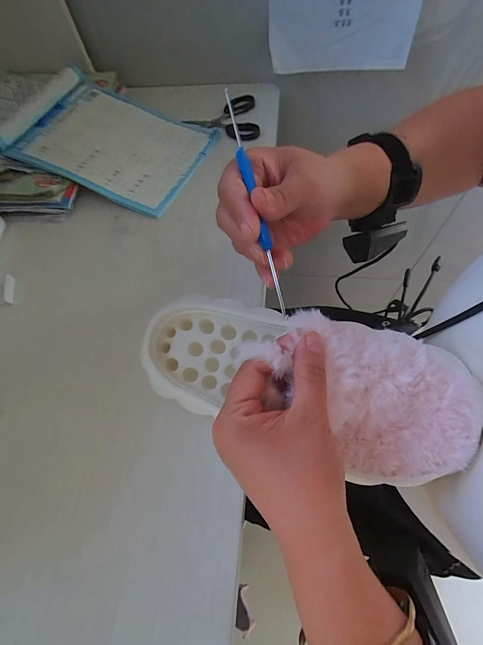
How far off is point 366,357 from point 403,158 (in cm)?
19.0

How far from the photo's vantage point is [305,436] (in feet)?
0.513

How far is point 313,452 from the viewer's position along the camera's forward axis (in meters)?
0.153

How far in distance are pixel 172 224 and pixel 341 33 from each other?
0.385m

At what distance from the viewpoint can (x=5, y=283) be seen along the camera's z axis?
36.3cm

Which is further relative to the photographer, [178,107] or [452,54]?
[178,107]

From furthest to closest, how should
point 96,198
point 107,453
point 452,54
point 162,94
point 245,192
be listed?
1. point 162,94
2. point 452,54
3. point 96,198
4. point 107,453
5. point 245,192

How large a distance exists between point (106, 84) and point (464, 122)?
53.5 cm

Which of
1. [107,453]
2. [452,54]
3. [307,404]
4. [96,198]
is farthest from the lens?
[452,54]

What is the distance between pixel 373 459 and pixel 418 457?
1.11 inches

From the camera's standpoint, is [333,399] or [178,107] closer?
[333,399]

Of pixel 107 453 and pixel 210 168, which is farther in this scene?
pixel 210 168

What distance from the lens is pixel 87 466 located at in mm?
276

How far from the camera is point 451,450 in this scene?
19.2 centimetres

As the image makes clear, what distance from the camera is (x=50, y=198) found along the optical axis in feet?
1.334

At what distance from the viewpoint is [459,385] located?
7.74 inches

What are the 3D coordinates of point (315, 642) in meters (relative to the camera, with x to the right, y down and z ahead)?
(0.036, 0.156, 0.133)

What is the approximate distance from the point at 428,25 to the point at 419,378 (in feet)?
1.768

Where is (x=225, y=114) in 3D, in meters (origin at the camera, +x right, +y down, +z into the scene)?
(-0.026, -0.324, 0.488)

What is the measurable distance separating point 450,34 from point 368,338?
1.756ft

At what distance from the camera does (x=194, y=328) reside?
26.5 cm

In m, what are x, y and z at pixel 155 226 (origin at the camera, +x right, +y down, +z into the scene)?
(-0.113, -0.123, 0.395)

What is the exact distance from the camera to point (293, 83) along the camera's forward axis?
0.515 m
